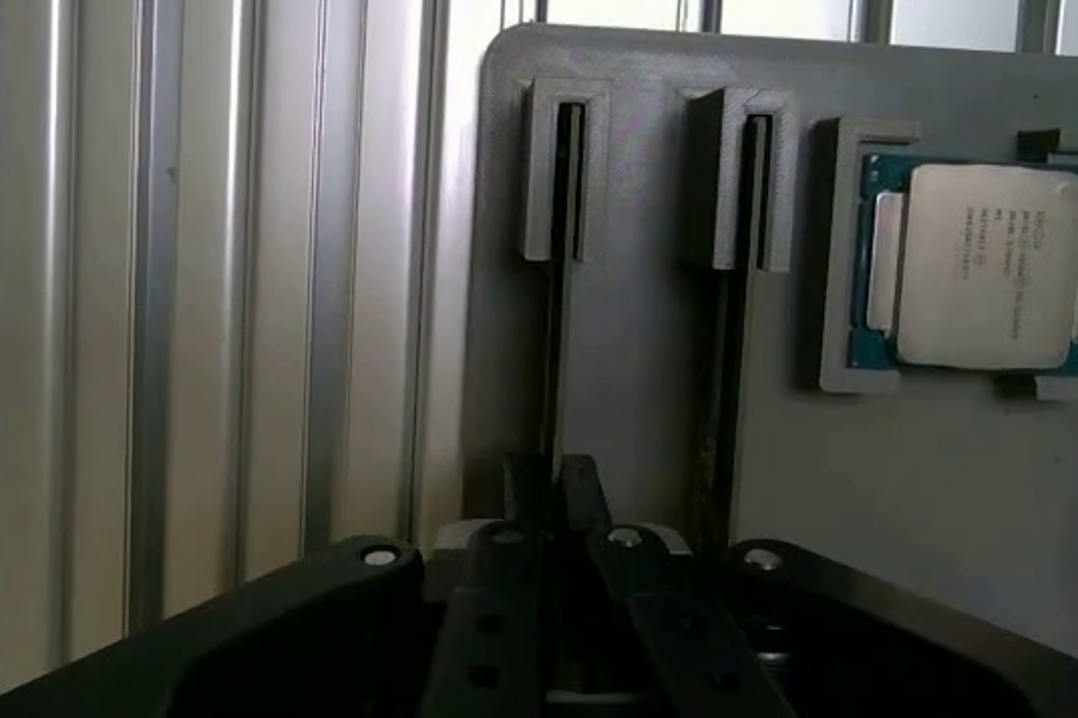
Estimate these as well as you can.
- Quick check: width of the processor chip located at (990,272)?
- 3.8 cm
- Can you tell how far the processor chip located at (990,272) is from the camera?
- 16.3 cm
